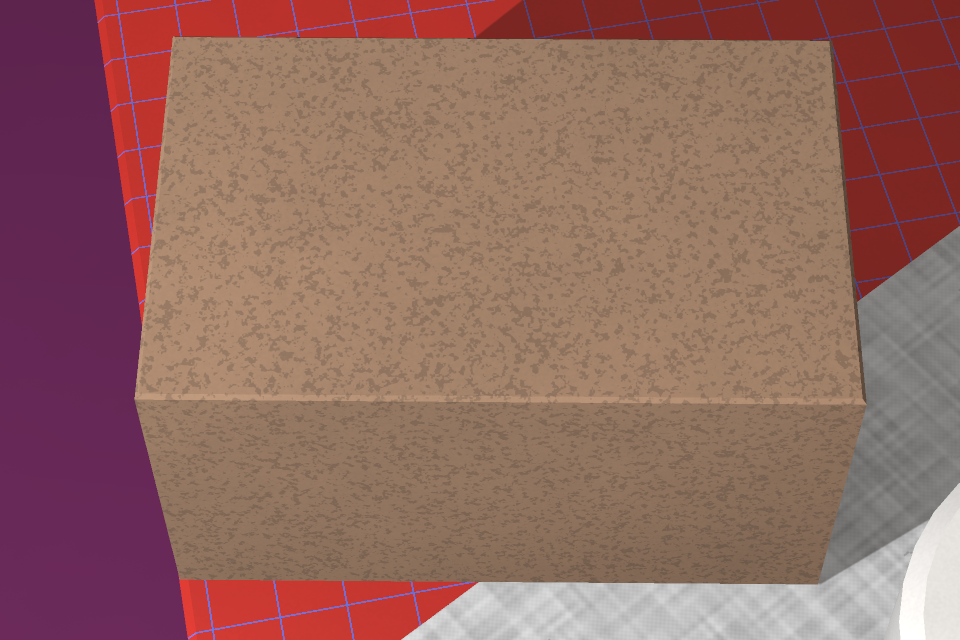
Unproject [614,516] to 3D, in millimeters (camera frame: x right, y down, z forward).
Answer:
(27, 39, 455)

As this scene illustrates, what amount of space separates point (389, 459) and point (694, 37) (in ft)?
0.562

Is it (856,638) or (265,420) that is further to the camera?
(856,638)

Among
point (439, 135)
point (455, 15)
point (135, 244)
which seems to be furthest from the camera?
point (455, 15)

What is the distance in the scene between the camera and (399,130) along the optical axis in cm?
45.1

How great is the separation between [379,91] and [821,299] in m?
0.097

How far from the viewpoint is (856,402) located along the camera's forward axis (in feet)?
1.370

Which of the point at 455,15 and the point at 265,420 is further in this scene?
the point at 455,15

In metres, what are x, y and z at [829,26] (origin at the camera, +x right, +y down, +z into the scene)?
(0.086, -0.072, 0.563)

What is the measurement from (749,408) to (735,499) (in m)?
0.035

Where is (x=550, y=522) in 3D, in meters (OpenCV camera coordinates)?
(0.014, 0.040, 0.457)

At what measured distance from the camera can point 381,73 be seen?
1.504ft

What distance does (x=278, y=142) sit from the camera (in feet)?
1.474

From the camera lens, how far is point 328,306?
42.9 cm

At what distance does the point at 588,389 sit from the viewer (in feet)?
1.374

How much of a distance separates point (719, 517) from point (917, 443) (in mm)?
66

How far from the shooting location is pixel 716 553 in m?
0.468

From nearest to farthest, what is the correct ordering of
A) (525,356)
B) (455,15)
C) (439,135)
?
1. (525,356)
2. (439,135)
3. (455,15)

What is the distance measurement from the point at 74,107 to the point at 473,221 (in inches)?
36.76

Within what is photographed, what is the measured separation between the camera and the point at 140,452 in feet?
3.977

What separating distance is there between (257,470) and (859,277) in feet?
0.517

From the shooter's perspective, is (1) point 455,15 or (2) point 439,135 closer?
(2) point 439,135

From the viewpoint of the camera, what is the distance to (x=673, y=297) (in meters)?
0.429
